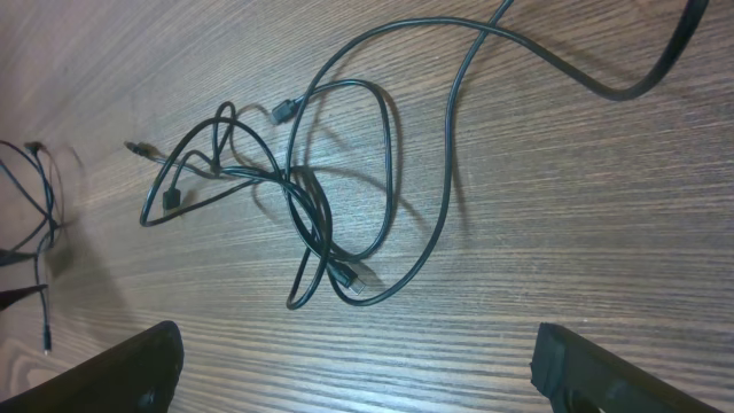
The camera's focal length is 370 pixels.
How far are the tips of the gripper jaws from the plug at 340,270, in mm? approx. 138 mm
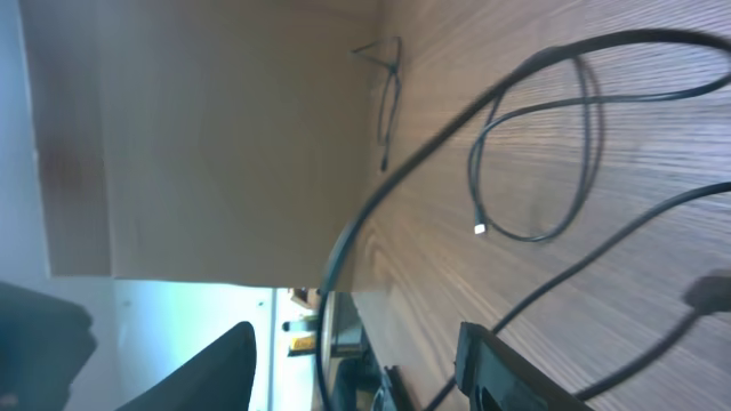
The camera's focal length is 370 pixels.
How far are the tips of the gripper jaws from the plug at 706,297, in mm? approx. 167 mm
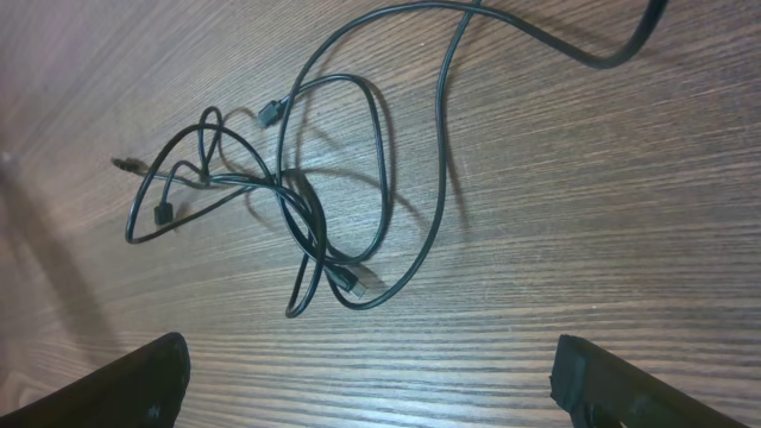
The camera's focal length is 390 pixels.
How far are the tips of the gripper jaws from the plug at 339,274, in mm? approx. 133 mm
